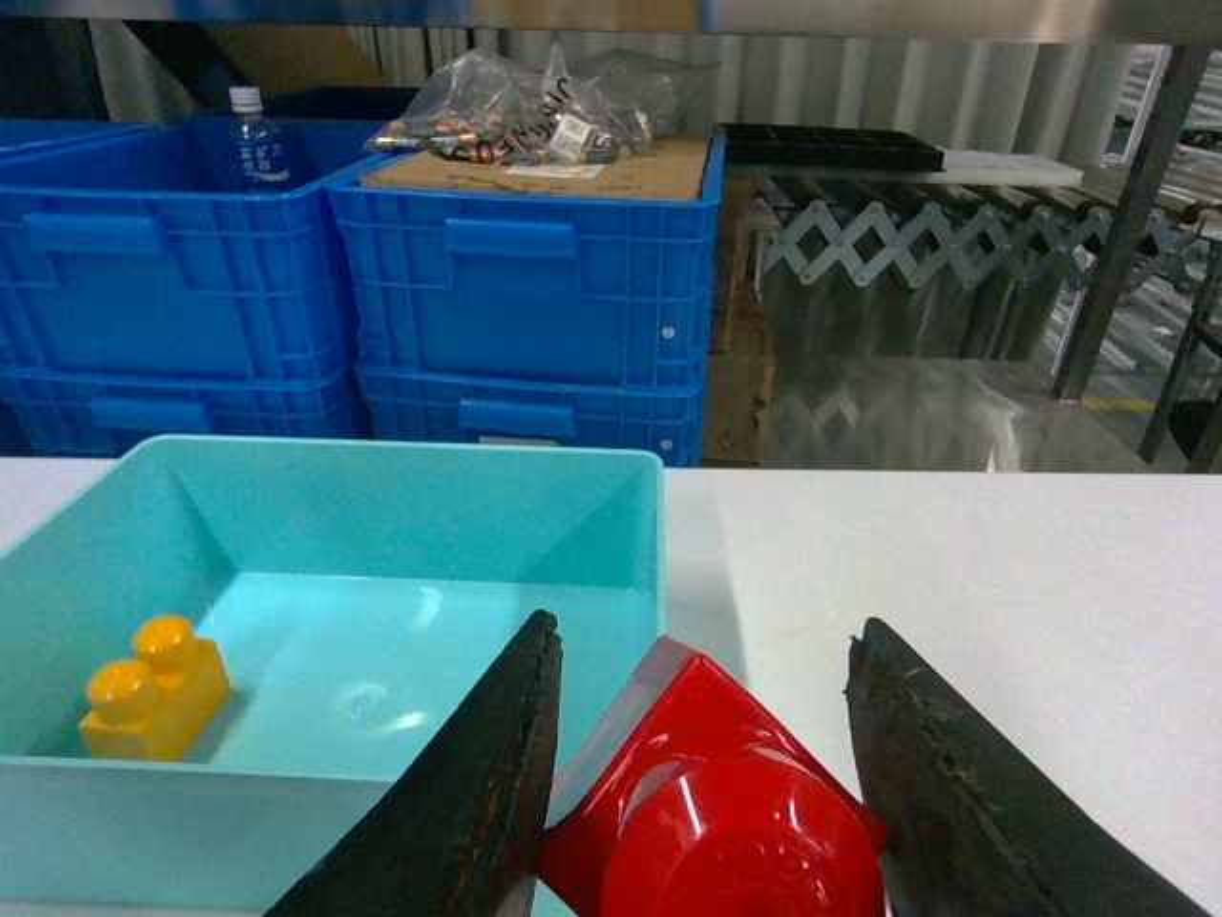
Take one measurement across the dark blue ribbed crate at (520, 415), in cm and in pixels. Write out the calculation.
Actual span ≈ 30.7 cm
Edges: (369, 406), (700, 426)
Span in pixels = √((700 − 369)² + (426 − 406)²) = 332 px
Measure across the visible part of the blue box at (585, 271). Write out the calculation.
Actual span ≈ 30.0 cm
Edges: (358, 290), (710, 262)
Span in pixels = √((710 − 358)² + (290 − 262)²) = 353 px
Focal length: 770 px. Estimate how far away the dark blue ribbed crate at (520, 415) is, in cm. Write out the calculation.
Depth = focal length × actual span / span in pixels = 770 × 30.7 / 332 = 71.2 cm
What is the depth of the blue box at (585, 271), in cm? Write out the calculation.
Depth = focal length × actual span / span in pixels = 770 × 30.0 / 353 = 65.4 cm
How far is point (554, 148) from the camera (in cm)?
78.2
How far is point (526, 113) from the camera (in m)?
0.79
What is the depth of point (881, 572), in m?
0.54
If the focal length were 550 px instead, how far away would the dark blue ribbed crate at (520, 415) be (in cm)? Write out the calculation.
Depth = focal length × actual span / span in pixels = 550 × 30.7 / 332 = 50.9 cm
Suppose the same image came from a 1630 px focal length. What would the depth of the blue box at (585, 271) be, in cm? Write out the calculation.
Depth = focal length × actual span / span in pixels = 1630 × 30.0 / 353 = 138.5 cm
